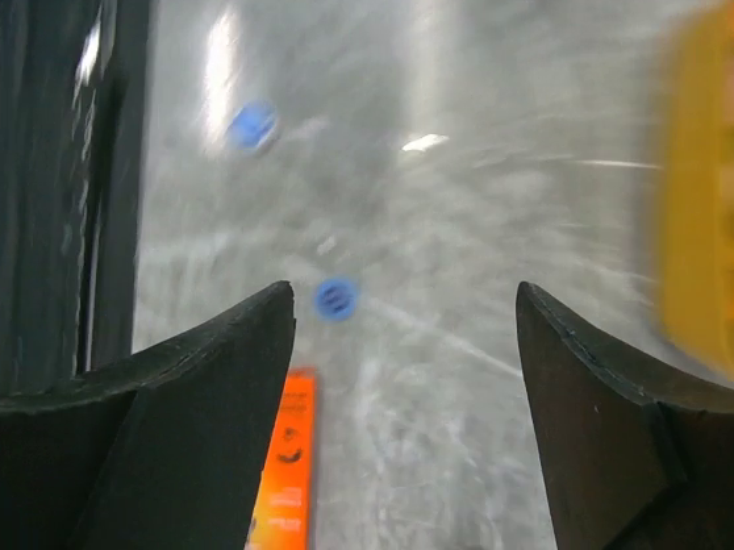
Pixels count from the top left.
**Question:** With the blue cap at x=337, y=294 fixed, is moving the gripper to the right what it would take to align them?
(1) No
(2) Yes
**Answer:** 1

**Question:** To put the blue cap at x=337, y=294 where the yellow basket at x=714, y=263 is, should it go right or left in the photo?
(1) right
(2) left
**Answer:** 1

**Question:** Would going 0.071 meters forward take the gripper's fingertips beyond the yellow basket at x=714, y=263?
(1) Yes
(2) No
**Answer:** 2

**Question:** Assess: does a 0.057 meters forward motion of the gripper take the fingertips past the blue cap at x=337, y=294?
(1) Yes
(2) No
**Answer:** 2

